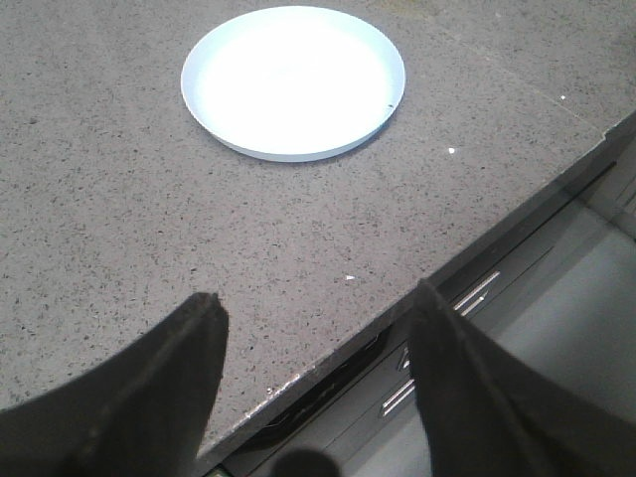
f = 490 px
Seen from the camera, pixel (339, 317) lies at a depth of 30.1 cm.
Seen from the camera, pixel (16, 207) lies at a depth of 35.2 cm.
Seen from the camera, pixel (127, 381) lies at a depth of 7.7 cm.
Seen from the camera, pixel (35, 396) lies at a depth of 27.5 cm.
